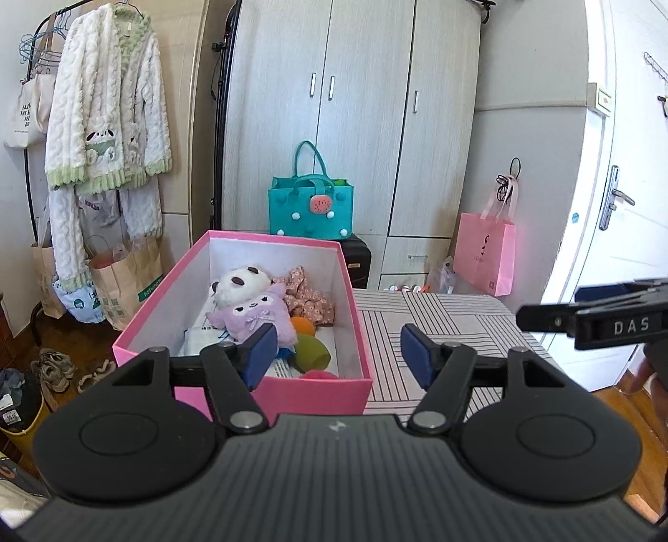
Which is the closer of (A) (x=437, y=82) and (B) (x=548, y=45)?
(B) (x=548, y=45)

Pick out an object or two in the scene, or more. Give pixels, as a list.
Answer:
- door (632,239)

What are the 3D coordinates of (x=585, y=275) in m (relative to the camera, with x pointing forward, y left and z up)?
(0.812, -0.855, -0.063)

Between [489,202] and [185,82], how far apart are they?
1.308m

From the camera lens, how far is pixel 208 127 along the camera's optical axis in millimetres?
1248

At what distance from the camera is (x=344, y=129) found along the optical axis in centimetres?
114.5

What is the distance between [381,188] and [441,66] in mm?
620

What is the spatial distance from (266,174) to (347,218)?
36.3cm

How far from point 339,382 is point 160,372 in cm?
14.9

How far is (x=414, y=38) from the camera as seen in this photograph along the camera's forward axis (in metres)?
1.031

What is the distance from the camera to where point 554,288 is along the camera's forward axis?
0.826 meters

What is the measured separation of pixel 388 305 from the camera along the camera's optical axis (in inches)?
20.74

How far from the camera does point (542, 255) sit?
2.777 ft

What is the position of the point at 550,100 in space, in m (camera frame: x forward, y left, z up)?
(0.760, -0.720, 0.526)

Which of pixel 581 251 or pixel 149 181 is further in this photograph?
pixel 149 181

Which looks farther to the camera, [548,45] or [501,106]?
[501,106]

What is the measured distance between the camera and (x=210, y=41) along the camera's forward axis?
3.418 ft

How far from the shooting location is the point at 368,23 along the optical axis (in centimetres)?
97.7
